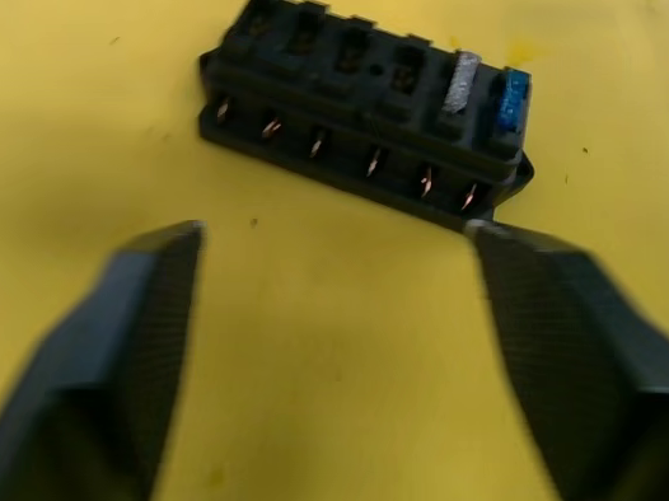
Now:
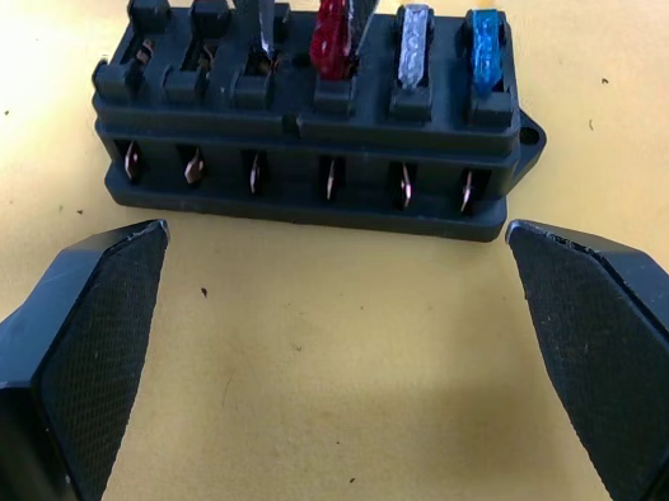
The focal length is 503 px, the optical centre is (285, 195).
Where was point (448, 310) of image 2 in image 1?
[433, 283]
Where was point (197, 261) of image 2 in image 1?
[253, 199]
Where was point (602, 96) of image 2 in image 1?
[580, 160]
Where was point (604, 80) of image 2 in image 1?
[585, 150]
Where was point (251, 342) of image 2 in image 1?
[284, 268]
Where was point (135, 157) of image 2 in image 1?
[226, 107]
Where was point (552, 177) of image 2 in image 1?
[530, 209]
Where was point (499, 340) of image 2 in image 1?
[464, 311]
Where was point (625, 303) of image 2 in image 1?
on the gripper
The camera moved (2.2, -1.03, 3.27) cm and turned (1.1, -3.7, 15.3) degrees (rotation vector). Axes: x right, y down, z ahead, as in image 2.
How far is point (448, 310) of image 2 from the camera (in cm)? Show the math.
In image 1: (433, 283)
Lens distortion: small
With the camera's turn undone = (433, 283) rotated by (-1.1, 3.7, -15.3) degrees = (489, 247)
Disparity in y = 247 − 310 = -63 px
Pixels from centre = 247 − 195 = 52 px
Depth = (focal length × move down − pixels from centre × move ahead) ÷ disparity = (503 × (-1.03) − 52 × 3.27) ÷ (-63) = (-518.09 − 170.04) ÷ (-63) = -688.13 ÷ (-63) = 10.9 cm
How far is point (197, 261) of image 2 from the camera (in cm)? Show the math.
In image 1: (253, 199)
Lens distortion: small
With the camera's turn undone = (253, 199) rotated by (-1.1, 3.7, -15.3) degrees = (289, 213)
Disparity in x = 289 − 197 = 92 px
Pixels from centre = 289 − 285 = 4 px
Depth = (focal length × move right − pixels from centre × move ahead) ÷ disparity = (503 × 2.2 − 4 × 3.27) ÷ 92 = (1106.6 − 13.08) ÷ 92 = 1093.52 ÷ 92 = 11.9 cm
